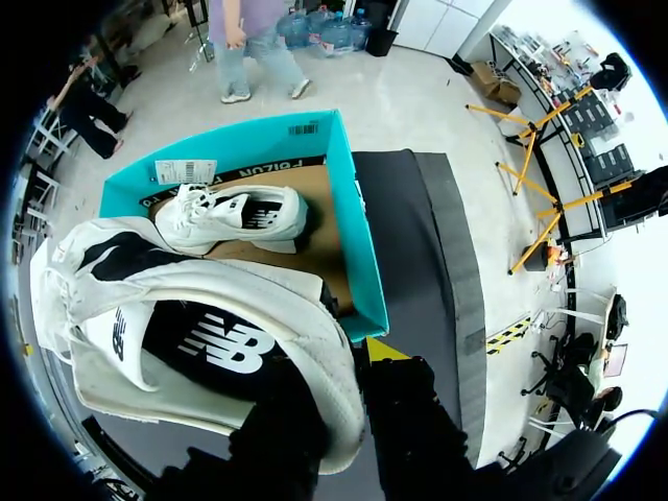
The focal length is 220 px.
Tell me how far into the scene the spot at <239, 113> sits, measured from the camera. Answer in cm. Roughly is fine. 112 centimeters
Which lies at the greater depth: the spot at <399, 246> or the spot at <216, 138>? the spot at <399, 246>
How far is the spot at <377, 120> from where the picture was taken (cm)? Roughly is fine. 129 centimeters
How much farther from the camera is the spot at <458, 110> than the spot at <439, 394> (cm)? Roughly is fine. 110 centimeters
In the actual world, the spot at <216, 138> is how far from the spot at <239, 113> (cm)? Roughly is fine. 134 centimeters
How much distance separates the camera from the spot at <528, 332> (cm)? Roughly is fine. 136 centimeters
What is the direct line distance between the spot at <399, 246> and the spot at <458, 110> (cm)? Roughly is fine. 193 centimeters
